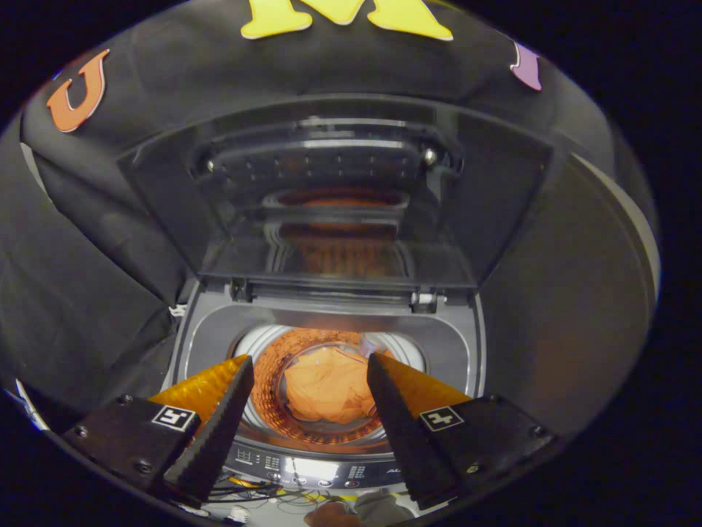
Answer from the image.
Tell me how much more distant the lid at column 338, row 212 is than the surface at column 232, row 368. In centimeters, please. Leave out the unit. 7.1
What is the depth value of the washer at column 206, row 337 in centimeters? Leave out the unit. 22.8
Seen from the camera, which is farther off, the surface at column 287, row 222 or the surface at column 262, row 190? surface at column 287, row 222
